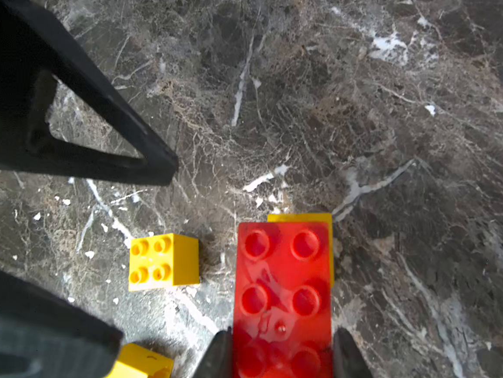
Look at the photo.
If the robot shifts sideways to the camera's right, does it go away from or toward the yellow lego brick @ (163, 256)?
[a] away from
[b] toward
a
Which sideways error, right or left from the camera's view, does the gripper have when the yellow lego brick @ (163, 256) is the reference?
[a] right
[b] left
a
